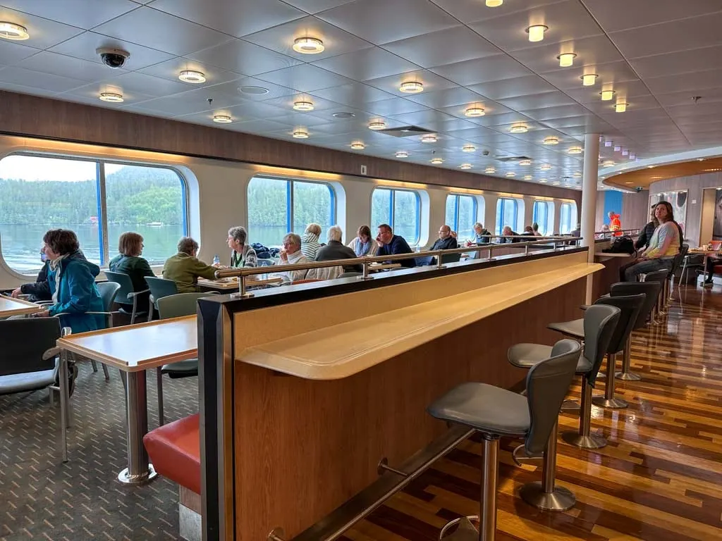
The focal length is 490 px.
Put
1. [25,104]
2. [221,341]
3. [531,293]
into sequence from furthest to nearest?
[25,104] > [531,293] > [221,341]

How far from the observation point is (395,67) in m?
4.39

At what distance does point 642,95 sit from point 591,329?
3.82 metres

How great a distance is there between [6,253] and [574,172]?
13.2m

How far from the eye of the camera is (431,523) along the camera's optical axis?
2.40 meters

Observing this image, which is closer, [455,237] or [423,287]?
[423,287]

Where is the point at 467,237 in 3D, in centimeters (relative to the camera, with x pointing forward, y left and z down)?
(1600, -350, -107)

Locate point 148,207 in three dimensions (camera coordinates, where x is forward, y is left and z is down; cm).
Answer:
(729, 317, -94)

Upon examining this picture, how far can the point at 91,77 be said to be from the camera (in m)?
4.80

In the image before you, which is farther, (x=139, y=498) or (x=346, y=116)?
(x=346, y=116)

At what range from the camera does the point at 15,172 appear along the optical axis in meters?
5.90

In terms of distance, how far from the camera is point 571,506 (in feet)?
8.35

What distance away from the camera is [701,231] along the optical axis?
1330 cm

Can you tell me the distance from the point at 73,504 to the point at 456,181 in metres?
12.2

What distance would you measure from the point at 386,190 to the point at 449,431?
31.6ft

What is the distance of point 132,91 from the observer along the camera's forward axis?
5297 mm

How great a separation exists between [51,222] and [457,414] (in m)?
6.25

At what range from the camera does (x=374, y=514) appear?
2.49 metres

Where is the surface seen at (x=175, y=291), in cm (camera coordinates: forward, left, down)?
(486, 184, 21)

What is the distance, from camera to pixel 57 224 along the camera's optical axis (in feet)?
20.9

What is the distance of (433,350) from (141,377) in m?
1.70

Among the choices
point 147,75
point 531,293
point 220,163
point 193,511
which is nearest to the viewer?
point 193,511

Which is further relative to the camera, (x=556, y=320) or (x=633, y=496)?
(x=556, y=320)
